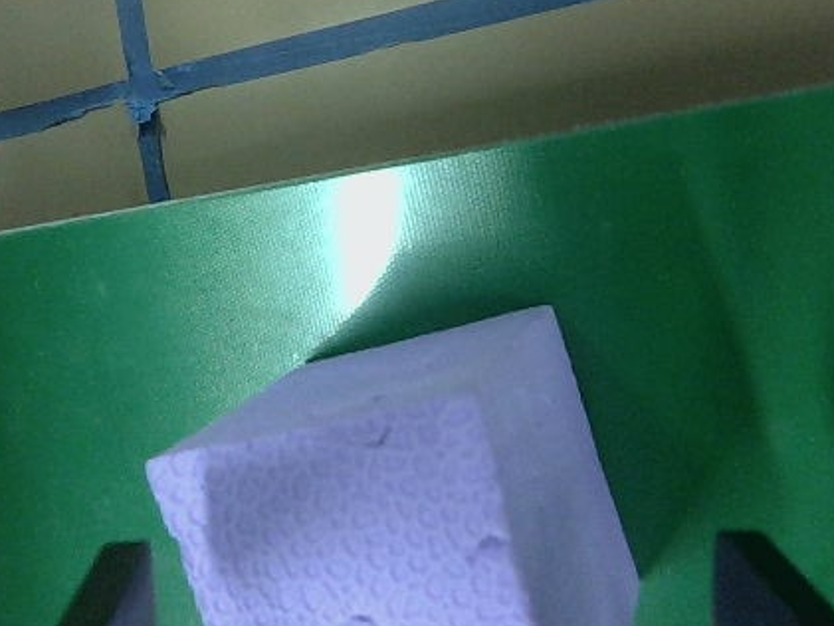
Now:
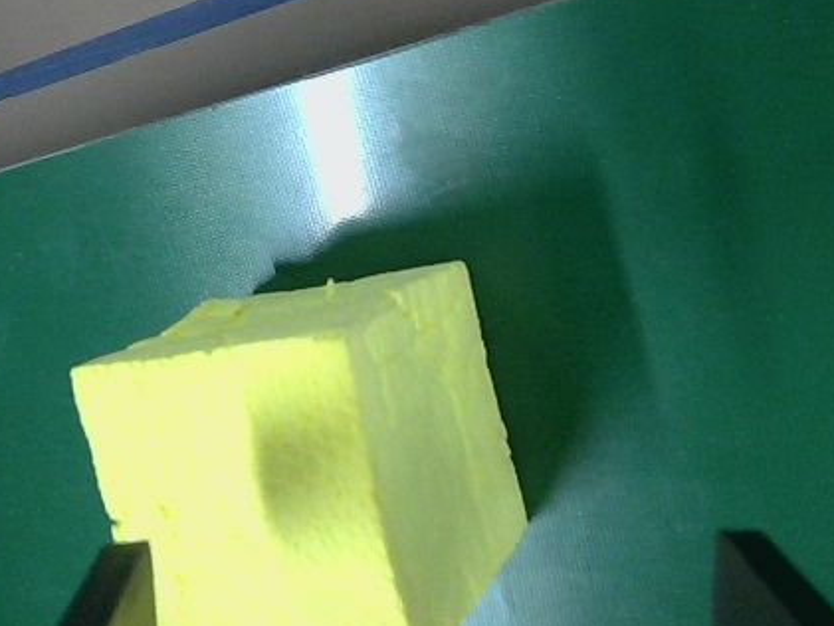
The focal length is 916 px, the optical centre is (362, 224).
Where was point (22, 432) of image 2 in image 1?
hidden
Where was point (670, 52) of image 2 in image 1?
out of view
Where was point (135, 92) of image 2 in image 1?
[383, 92]
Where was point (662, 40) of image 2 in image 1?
out of view
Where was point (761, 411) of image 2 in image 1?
out of view
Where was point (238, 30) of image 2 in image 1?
[533, 28]
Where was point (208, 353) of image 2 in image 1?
moved
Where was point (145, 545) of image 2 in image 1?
on the gripper
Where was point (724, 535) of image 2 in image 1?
on the gripper
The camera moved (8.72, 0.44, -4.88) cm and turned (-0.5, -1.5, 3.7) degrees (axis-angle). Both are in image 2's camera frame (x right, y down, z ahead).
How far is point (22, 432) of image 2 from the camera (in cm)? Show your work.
Same point in image 1: hidden, so can't triangulate
Estimated depth ≈ 26.1 cm
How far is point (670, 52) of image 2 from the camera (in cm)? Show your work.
Same point in image 1: out of view, so can't triangulate
Estimated depth ≈ 17.4 cm
